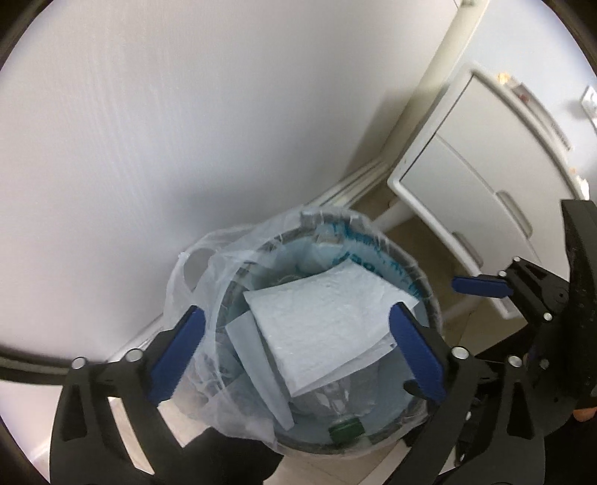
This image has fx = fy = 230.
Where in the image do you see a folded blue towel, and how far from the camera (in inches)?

Folded blue towel not visible

Find a white paper towel and give the pixel.

(x=328, y=329)

From where the camera stands, is pixel (x=213, y=77) or pixel (x=143, y=282) closer?

Pixel (x=213, y=77)

